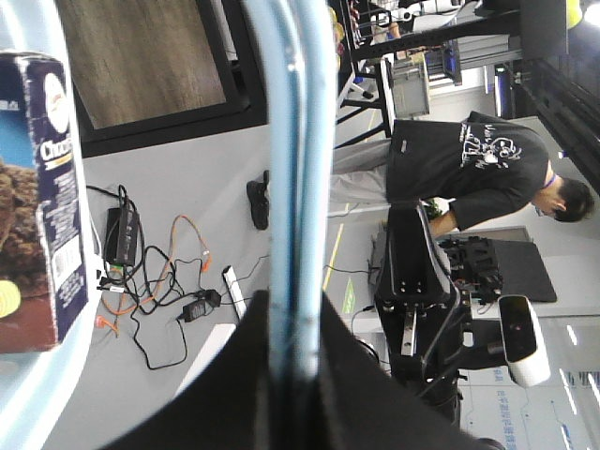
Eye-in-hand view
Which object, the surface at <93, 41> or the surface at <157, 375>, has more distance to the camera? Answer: the surface at <157, 375>
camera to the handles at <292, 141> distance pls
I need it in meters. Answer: 0.08 m
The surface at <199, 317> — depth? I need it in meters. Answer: 1.94 m
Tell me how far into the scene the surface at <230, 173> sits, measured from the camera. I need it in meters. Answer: 2.41 m
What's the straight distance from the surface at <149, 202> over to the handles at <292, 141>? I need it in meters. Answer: 1.72 m
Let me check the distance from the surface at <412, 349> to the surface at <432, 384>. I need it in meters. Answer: 0.04 m
